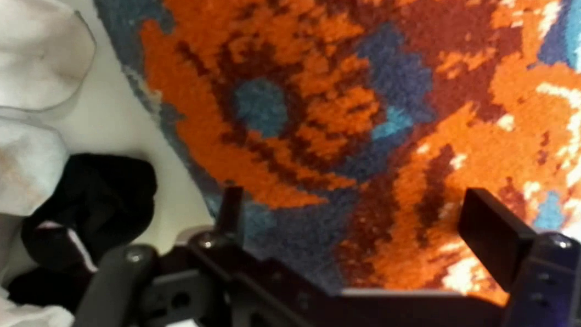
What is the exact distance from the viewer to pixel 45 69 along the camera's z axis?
228mm

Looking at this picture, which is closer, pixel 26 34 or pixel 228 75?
pixel 228 75

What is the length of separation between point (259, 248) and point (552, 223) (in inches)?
5.46

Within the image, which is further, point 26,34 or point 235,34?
point 26,34

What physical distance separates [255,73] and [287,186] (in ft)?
0.15

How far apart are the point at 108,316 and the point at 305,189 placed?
9.2cm

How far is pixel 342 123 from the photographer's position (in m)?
0.15

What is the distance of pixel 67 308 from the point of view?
9.88 inches

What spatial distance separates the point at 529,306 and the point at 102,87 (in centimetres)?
24.9

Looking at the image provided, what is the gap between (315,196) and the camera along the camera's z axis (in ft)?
0.54

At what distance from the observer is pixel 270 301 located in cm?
8.5

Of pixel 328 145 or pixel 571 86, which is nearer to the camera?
pixel 328 145

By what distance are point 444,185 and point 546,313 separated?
0.09 metres

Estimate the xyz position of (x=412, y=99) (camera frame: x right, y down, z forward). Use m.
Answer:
(0.047, -0.025, 0.157)

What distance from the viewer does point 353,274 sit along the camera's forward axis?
0.18 m

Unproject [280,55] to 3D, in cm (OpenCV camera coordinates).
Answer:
(-0.4, -3.8, 13.9)

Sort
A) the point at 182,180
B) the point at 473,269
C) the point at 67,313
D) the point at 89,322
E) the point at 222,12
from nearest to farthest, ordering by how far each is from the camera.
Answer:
the point at 89,322 < the point at 222,12 < the point at 473,269 < the point at 67,313 < the point at 182,180

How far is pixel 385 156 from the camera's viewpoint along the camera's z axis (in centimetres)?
16.0

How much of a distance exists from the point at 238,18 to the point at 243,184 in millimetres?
64

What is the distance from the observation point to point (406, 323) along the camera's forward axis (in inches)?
3.45

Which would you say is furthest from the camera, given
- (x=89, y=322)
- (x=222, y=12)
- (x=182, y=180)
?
(x=182, y=180)

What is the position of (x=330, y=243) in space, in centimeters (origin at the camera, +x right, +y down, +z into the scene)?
(1.7, 3.4, 17.2)

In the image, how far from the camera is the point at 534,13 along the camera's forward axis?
0.18 meters
